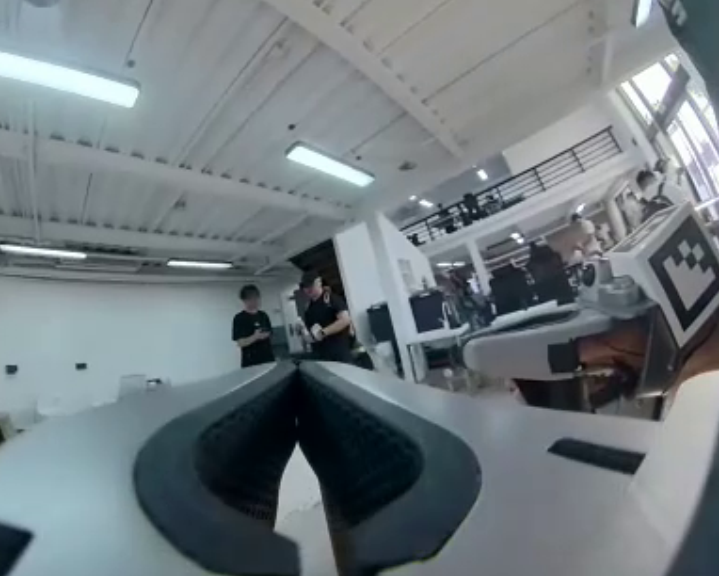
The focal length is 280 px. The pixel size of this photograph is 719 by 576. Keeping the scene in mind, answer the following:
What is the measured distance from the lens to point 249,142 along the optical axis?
230.3 cm

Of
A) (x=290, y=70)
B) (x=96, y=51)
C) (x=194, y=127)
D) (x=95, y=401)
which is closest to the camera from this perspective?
(x=96, y=51)

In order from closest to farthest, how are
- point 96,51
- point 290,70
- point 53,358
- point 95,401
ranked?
point 96,51 < point 290,70 < point 53,358 < point 95,401

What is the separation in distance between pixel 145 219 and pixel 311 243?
2.847 metres

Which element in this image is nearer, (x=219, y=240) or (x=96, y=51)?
(x=96, y=51)

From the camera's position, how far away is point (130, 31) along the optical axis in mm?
858

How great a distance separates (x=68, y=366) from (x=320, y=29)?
225.07 inches

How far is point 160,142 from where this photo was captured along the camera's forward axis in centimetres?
187.1

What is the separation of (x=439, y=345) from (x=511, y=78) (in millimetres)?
3416

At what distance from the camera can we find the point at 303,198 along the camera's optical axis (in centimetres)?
380.2

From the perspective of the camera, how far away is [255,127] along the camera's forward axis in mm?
2129

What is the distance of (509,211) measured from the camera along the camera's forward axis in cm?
910.2

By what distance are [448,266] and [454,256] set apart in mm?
392

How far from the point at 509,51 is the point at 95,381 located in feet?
23.131

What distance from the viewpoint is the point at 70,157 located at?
1.426 meters

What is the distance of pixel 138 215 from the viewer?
291.8 cm

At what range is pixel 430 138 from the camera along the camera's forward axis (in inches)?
124.06

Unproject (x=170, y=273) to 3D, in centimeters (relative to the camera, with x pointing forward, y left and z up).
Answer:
(448.3, 342.8, 14.2)

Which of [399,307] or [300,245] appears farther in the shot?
[300,245]

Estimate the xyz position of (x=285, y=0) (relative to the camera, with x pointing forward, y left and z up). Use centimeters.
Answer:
(97.9, 31.3, 148.6)

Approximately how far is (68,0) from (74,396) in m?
5.351

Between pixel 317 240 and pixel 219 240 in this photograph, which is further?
pixel 317 240

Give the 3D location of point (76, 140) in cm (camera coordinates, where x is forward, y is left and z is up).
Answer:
(142.0, 235.8, 116.2)
